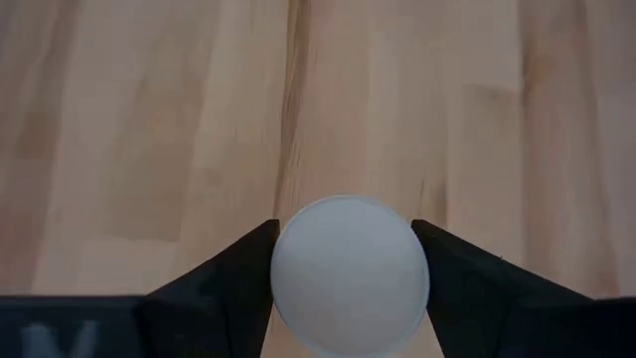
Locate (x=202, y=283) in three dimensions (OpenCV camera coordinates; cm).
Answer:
(-2.3, 2.0, 6.3)

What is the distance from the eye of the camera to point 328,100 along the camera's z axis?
183 mm

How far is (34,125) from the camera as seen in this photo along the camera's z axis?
171mm

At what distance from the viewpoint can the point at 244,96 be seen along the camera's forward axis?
0.594ft

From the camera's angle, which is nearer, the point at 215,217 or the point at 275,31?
the point at 215,217

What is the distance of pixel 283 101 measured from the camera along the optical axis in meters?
0.182

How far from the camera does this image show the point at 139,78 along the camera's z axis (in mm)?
181

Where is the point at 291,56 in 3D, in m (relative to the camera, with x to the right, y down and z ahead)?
(-0.017, -0.074, 0.188)

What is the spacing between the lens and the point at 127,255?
0.159 m

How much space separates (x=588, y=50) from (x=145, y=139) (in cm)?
27.1

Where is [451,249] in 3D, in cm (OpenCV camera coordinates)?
(3.4, 1.7, 8.3)

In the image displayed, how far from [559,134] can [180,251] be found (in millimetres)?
221

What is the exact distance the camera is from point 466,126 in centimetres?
18.4

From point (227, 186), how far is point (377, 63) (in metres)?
0.112

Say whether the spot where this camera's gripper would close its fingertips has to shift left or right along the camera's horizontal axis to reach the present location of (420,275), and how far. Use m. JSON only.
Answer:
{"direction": "right", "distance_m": 0.018}

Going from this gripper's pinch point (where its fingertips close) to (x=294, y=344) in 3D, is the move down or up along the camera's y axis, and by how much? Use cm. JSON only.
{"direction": "down", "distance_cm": 5.9}

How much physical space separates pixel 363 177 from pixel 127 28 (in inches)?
6.40

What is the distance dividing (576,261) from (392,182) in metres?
0.107

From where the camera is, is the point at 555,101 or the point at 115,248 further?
the point at 555,101

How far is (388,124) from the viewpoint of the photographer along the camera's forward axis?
0.182 m

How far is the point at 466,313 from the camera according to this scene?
0.075m

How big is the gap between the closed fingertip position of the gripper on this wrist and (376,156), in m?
0.078

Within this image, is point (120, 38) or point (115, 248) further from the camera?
point (120, 38)

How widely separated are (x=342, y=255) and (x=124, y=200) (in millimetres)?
131

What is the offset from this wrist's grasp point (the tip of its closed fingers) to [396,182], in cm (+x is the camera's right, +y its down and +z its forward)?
(3.1, -1.9, 6.5)
